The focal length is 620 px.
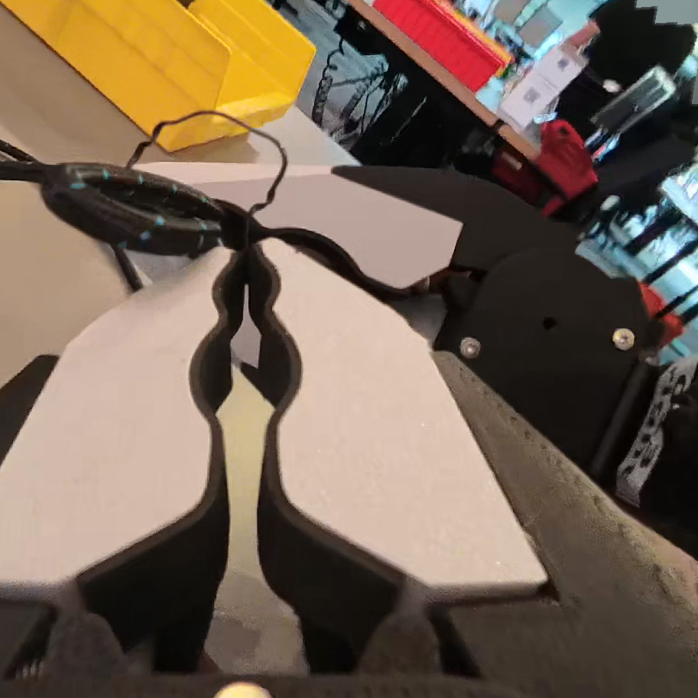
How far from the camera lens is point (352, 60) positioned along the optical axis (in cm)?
465.8

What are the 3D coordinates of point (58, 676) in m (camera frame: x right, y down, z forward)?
(-0.025, 0.028, 0.051)

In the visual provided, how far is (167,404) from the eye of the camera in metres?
0.082

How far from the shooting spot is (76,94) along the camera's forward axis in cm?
44.9

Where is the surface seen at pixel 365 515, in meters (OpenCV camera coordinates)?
(0.001, 0.018, 0.073)

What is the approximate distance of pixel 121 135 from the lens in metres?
0.453

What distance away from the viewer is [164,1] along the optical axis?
41.5 centimetres

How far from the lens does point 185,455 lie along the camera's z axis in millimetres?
76

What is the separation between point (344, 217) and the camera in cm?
17.6

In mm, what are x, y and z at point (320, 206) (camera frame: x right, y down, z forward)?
(-10, -42, 175)

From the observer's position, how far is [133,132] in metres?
0.469

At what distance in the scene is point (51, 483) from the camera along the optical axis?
0.230 feet
